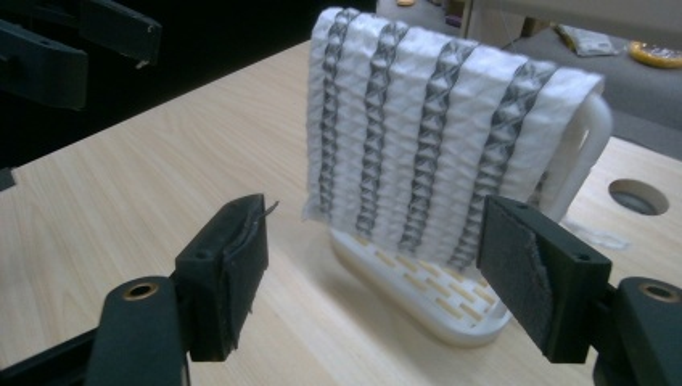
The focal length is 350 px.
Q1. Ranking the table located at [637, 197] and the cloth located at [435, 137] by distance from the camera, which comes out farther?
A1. table

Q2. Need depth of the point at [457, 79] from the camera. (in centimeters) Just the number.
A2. 15.2

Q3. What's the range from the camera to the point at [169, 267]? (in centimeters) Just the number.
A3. 31.9

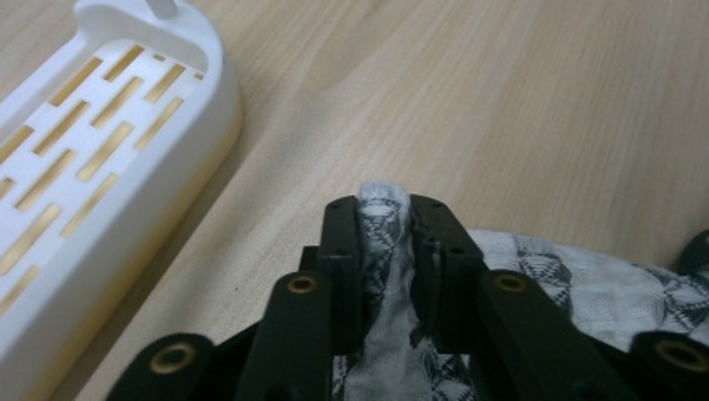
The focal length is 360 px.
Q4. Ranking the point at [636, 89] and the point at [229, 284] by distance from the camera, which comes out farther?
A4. point at [636, 89]

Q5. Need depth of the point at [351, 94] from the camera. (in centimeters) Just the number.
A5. 13.2

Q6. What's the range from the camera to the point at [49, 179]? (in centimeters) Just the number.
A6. 10.7

